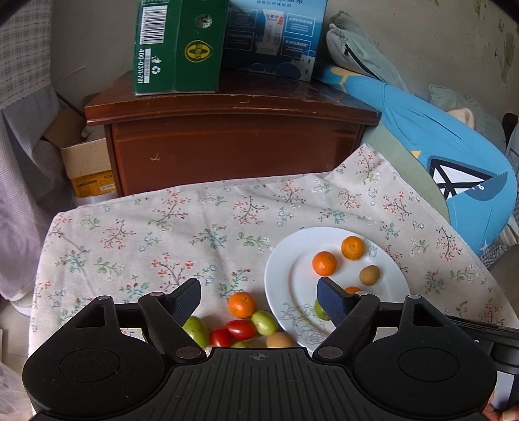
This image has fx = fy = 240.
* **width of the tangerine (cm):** 3.0
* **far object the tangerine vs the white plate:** white plate
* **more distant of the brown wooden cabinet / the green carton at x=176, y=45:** brown wooden cabinet
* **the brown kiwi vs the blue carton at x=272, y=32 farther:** blue carton
